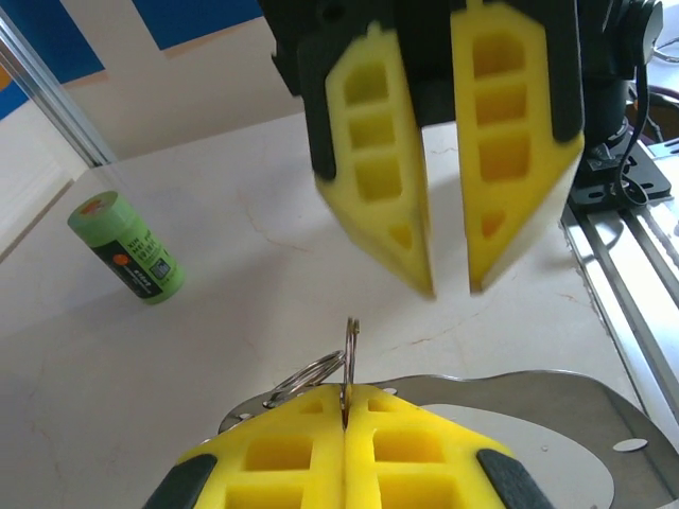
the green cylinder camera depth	0.35 m
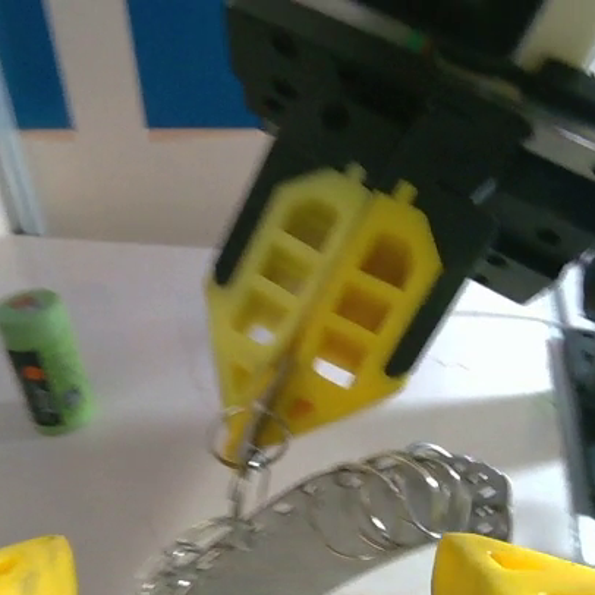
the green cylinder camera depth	0.40 m
